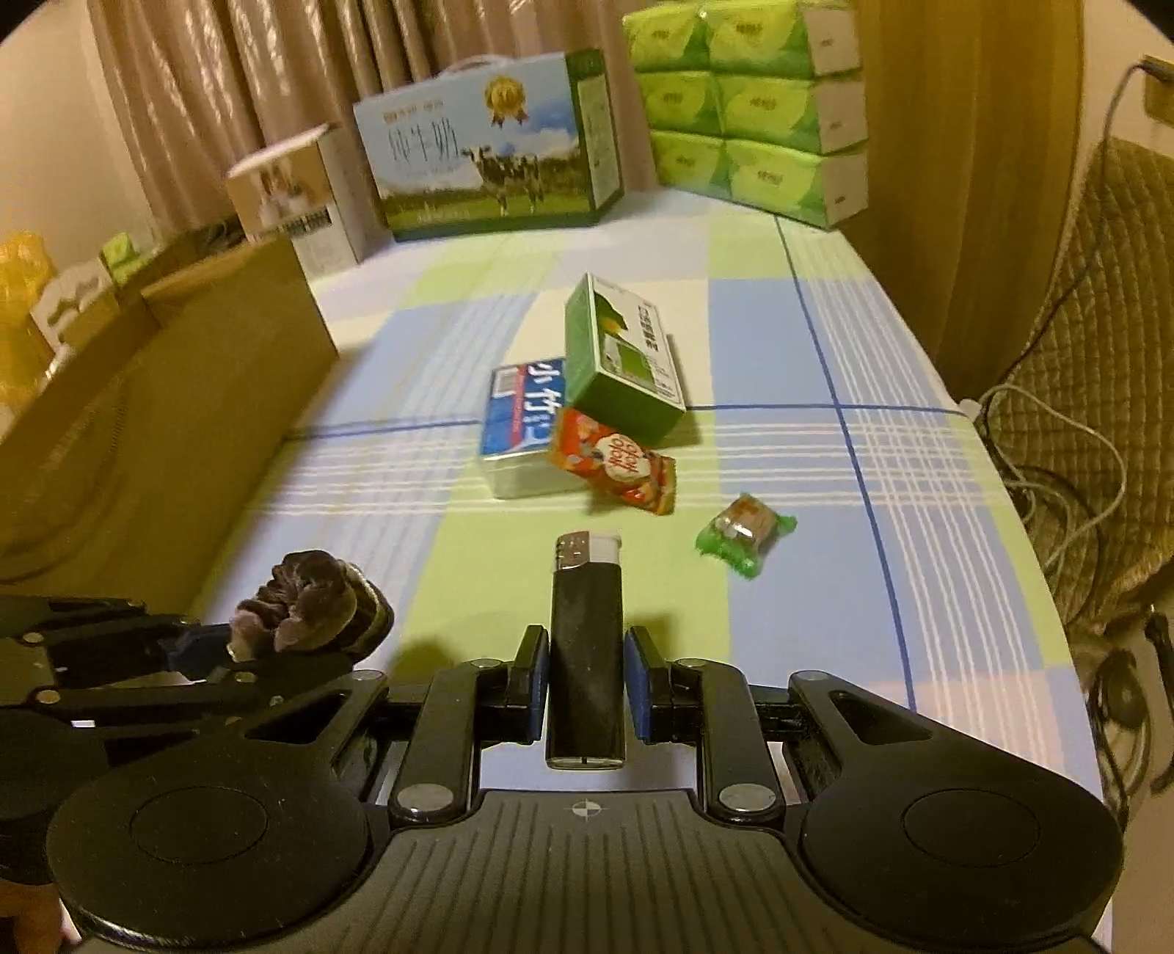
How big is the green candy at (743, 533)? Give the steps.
Physical size ≈ 3.3 cm
Endpoints: (723, 561), (766, 504)
Size in the image = √((766 − 723)² + (561 − 504)²) = 71 px
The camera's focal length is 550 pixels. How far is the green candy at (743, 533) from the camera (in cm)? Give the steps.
Depth = focal length × physical size ÷ size in the image = 550 × 3.3 ÷ 71 = 25.6 cm
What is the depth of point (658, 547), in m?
0.258
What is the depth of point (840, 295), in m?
0.387
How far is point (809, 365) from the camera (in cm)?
33.2
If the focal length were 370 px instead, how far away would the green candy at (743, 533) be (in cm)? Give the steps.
Depth = focal length × physical size ÷ size in the image = 370 × 3.3 ÷ 71 = 17.2 cm
